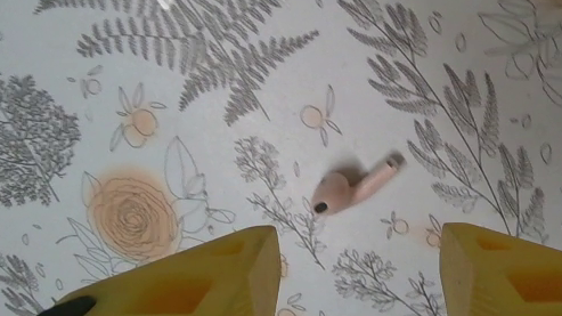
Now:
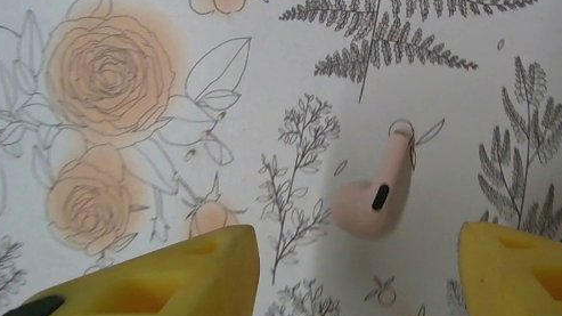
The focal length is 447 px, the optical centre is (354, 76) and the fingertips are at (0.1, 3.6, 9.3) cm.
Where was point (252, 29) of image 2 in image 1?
[173, 130]
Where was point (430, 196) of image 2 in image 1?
[368, 141]
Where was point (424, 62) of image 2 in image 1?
[283, 59]
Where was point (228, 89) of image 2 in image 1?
[194, 175]
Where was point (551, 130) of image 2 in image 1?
[408, 27]
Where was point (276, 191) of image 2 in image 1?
[274, 213]
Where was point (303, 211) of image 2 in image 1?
[300, 213]
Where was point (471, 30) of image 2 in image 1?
[292, 10]
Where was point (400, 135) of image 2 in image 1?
[312, 118]
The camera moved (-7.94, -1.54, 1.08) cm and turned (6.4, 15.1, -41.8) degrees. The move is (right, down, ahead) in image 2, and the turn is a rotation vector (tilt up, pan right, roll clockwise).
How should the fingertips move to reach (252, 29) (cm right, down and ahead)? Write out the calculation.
In image 1: (173, 130)
Lens distortion: small
With the camera's turn undone = (173, 130) rotated by (-6.4, -15.1, 41.8) degrees = (19, -14)
Disparity in x = 19 − 252 = -233 px
Pixels from centre = 19 − 354 = -335 px
Depth = (focal length × move right − pixels from centre × move ahead) ÷ disparity = (447 × (-7.94) − (-335) × 1.08) ÷ (-233) = (-3549.18 − (-361.8)) ÷ (-233) = -3187.38 ÷ (-233) = 13.7 cm
Right of the camera = (x − centre x) × depth ÷ focal length = (252 − 354) × 13.7 ÷ 447 = -3.1 cm
Down from the camera = (y − centre y) × depth ÷ focal length = (29 − 76) × 13.7 ÷ 447 = -1.4 cm
Offset = (right, down, depth) − fingertips = (-3.1, -1.4, 13.7) − (0.1, 3.6, 9.3) = (-3.2, -5.0, 4.4) cm
Between the fingers? no
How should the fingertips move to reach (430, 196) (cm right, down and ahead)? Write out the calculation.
In image 1: (368, 141)
Lens distortion: small
With the camera's turn undone = (368, 141) rotated by (-6.4, -15.1, 41.8) degrees = (189, 142)
Disparity in x = 189 − 430 = -241 px
Pixels from centre = 189 − 354 = -165 px
Depth = (focal length × move right − pixels from centre × move ahead) ÷ disparity = (447 × (-7.94) − (-165) × 1.08) ÷ (-241) = (-3549.18 − (-178.2)) ÷ (-241) = -3370.98 ÷ (-241) = 14.0 cm
Right of the camera = (x − centre x) × depth ÷ focal length = (430 − 354) × 14.0 ÷ 447 = 2.4 cm
Down from the camera = (y − centre y) × depth ÷ focal length = (196 − 76) × 14.0 ÷ 447 = 3.8 cm
Offset = (right, down, depth) − fingertips = (2.4, 3.8, 14.0) − (0.1, 3.6, 9.3) = (2.3, 0.2, 4.7) cm
Between the fingers? no
